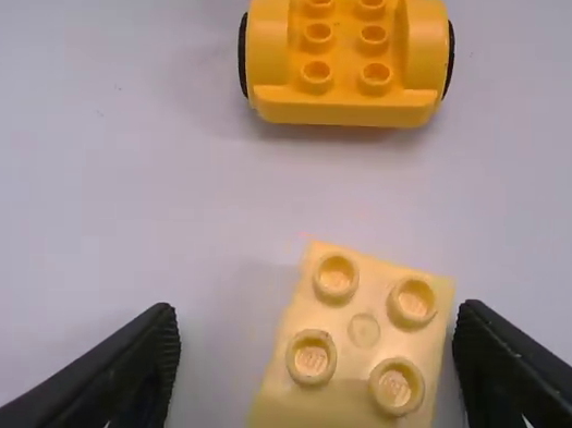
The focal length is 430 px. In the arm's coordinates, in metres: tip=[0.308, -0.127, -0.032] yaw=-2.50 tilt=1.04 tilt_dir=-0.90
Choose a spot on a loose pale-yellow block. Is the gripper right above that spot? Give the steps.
Loose pale-yellow block: pixel (363, 330)
Where the gripper would land: (319, 325)
Offset right in the picture ≈ 0.009 m
Offset up in the picture ≈ -0.003 m
Picture right, in the arm's axes = (cos(yaw), sin(yaw)) = (cos(-2.50), sin(-2.50)) = (-0.801, -0.598)
Picture up, in the arm's axes = (-sin(yaw), cos(yaw)) = (0.598, -0.801)
Move = offset right * picture right + offset up * picture up = 0.009 * (-0.801, -0.598) + (-0.003) * (0.598, -0.801) = (-0.009, -0.003) m
New position = tip + move = (0.308, -0.127) + (-0.009, -0.003) = (0.299, -0.130) m
Distance to move = sqrt((-0.009)^2 + (-0.003)^2) = 0.009 m
Lined up (within 0.02 m)? 0.009 < 0.02, so yes
